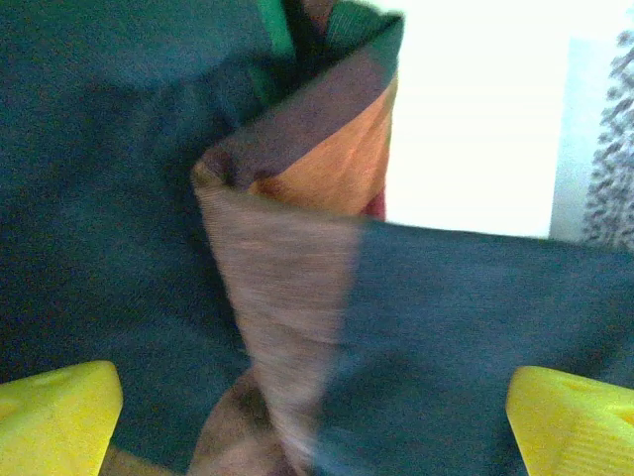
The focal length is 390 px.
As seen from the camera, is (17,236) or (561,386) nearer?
(561,386)

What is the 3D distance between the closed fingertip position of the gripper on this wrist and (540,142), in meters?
0.40

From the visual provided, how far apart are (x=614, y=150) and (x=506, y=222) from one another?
188 millimetres

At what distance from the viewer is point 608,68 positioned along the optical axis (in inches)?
14.87

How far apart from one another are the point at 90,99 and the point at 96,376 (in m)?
0.07

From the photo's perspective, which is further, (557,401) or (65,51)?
(65,51)

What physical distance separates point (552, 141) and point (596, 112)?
5.1 centimetres

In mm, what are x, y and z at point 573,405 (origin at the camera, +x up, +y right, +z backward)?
(-31, 49, -72)

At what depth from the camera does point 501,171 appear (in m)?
0.33

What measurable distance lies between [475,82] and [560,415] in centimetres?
22.1

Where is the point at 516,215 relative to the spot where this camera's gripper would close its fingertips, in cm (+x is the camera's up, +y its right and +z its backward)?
(6.1, 21.3, -30.9)

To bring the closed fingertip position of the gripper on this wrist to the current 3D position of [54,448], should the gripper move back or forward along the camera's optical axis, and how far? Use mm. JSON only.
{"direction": "back", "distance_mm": 22}

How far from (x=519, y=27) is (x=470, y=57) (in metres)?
0.08

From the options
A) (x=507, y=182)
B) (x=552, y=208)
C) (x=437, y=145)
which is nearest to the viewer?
(x=437, y=145)

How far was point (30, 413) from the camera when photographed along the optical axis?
67 mm

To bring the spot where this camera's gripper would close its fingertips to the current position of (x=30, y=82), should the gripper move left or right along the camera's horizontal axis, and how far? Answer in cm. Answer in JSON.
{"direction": "left", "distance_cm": 7.0}

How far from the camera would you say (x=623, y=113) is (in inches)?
15.94

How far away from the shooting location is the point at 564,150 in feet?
1.56

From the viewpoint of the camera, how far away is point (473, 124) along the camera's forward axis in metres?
0.26

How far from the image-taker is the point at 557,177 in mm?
511

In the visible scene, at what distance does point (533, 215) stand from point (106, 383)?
0.49m

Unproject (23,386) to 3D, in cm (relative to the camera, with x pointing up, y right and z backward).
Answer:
(-2.9, -5.7, -7.7)

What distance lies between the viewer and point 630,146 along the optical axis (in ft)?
1.41

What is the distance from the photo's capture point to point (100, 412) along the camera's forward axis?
8.7 cm

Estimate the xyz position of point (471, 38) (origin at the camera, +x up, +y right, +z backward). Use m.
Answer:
(0.117, 0.092, -0.222)

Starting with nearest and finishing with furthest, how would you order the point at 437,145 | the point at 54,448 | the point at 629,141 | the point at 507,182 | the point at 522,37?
the point at 54,448
the point at 437,145
the point at 522,37
the point at 507,182
the point at 629,141
